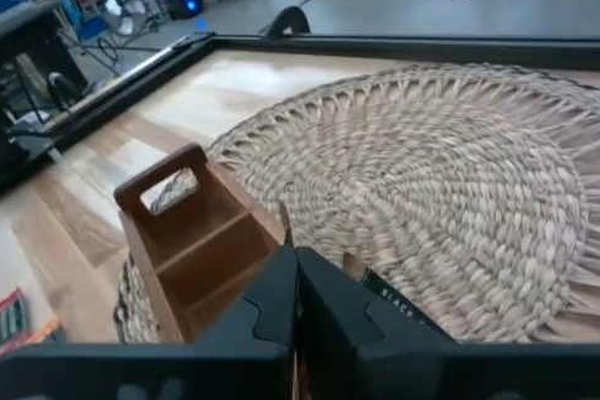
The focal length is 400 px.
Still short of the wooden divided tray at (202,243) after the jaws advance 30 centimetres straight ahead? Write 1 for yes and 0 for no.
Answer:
0
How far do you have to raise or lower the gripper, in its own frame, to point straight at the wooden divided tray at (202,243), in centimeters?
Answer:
5.2 down
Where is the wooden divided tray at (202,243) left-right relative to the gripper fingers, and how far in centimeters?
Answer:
4.1 to the left
